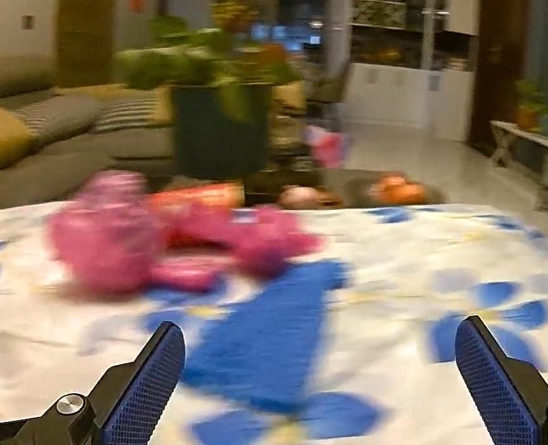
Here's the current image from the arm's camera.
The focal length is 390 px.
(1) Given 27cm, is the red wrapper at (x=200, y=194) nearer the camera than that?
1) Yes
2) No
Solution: 2
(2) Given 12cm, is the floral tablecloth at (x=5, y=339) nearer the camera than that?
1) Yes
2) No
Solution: 2
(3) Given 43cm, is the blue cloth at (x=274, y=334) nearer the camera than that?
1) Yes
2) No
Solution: 1
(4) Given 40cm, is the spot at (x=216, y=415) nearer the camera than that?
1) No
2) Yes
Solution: 2
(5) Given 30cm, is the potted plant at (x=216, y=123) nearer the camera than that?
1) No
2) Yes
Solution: 1
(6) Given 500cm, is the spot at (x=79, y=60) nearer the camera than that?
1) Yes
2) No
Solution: 1
